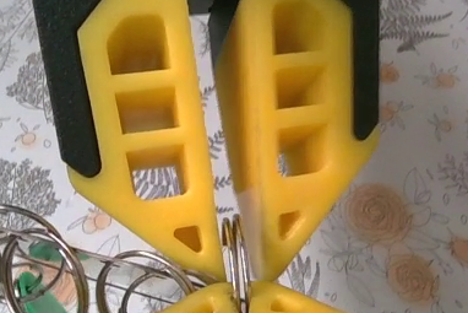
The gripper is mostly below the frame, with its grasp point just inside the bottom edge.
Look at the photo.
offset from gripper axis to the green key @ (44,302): left by 10.4 centimeters and down by 12.4 centimeters
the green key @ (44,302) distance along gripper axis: 12.4 centimeters
